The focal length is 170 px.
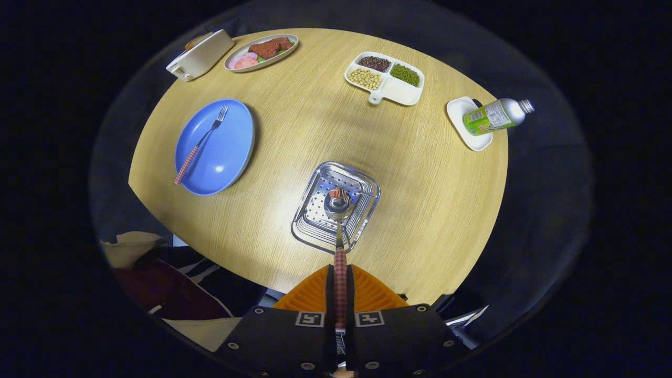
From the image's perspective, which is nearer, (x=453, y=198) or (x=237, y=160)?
(x=237, y=160)

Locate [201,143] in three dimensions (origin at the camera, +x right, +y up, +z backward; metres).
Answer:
(-0.277, 0.121, -0.245)

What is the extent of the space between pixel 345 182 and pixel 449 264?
0.302 m

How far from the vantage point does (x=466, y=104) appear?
0.264 meters

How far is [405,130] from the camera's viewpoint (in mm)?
273

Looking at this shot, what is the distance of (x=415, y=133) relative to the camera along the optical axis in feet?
0.897

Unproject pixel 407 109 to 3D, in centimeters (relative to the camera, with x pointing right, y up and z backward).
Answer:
(12.8, 18.9, -27.0)

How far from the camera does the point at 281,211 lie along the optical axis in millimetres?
269

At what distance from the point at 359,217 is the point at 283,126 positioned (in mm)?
217

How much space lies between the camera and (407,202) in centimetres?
27.9

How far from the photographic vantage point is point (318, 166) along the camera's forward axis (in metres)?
0.254

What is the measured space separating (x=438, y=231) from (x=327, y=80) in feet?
1.303

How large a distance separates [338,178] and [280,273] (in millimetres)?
219

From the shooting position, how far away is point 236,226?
263 millimetres

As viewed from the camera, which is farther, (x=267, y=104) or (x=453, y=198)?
(x=453, y=198)

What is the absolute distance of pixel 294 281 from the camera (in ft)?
0.893

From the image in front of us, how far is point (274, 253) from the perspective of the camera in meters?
0.269

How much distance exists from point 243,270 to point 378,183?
312 mm

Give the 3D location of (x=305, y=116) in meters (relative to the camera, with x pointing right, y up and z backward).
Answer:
(-0.060, 0.157, -0.264)

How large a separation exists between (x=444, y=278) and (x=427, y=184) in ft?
0.819
